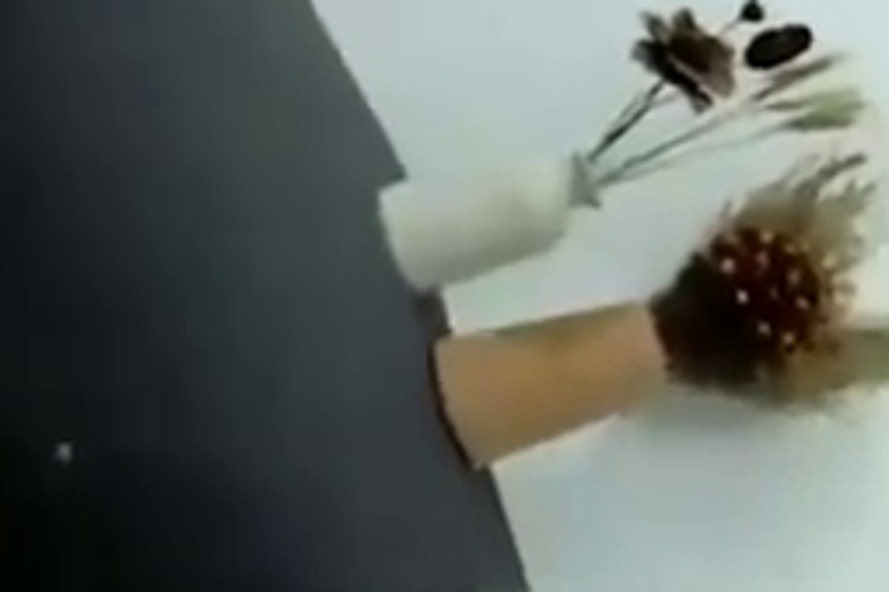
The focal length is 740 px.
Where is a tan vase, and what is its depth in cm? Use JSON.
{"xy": [526, 383], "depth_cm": 43.6}
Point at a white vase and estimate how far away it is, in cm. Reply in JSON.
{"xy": [456, 232], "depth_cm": 45.1}
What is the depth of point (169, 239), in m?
0.157
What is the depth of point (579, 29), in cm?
68.0
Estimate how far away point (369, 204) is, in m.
0.417
